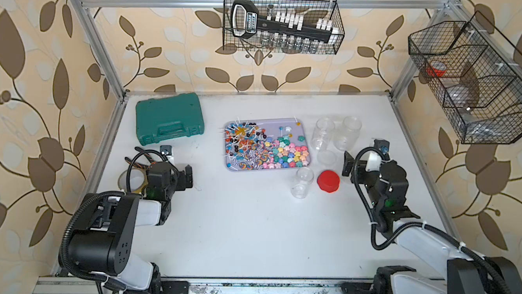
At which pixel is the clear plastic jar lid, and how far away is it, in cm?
(325, 158), 102.8 cm
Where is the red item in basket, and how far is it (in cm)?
(439, 73), 83.0 cm
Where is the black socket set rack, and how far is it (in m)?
(245, 20), 0.873 m
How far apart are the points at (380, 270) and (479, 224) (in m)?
0.387
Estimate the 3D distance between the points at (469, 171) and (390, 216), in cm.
42.8
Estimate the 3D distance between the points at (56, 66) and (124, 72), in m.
0.344
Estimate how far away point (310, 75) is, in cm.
118.6
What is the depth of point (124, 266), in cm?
47.9
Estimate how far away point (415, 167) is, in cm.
101.2
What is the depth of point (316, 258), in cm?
82.8
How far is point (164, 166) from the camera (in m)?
0.761
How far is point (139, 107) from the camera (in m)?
1.133
